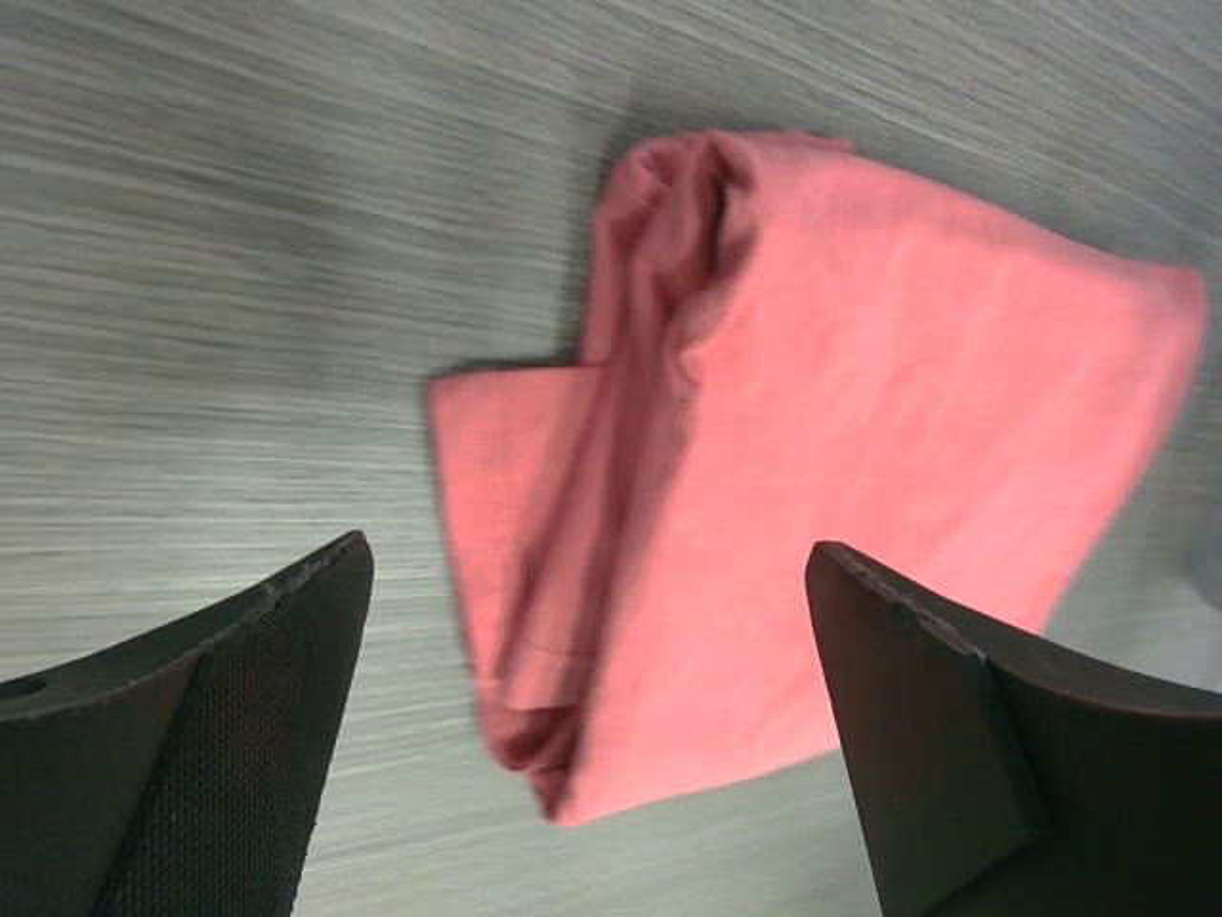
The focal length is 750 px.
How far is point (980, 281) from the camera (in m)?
0.226
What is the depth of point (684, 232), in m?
0.188
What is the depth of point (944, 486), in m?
0.263
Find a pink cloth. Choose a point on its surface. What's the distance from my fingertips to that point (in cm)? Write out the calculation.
Where the fingertips would meet: at (595, 554), depth ≈ 14.9 cm
Pink cloth: at (833, 348), depth ≈ 20.7 cm
Forward = object depth - fingertip depth = 20.7 - 14.9 = 5.8 cm
Right of the fingertips ≈ 6.4 cm
Down from the fingertips ≈ -5.0 cm
Distance = sqrt(forward^2 + right^2 + down^2) = sqrt(5.8^2 + 6.4^2 + (-5.0)^2) = 10.0 cm
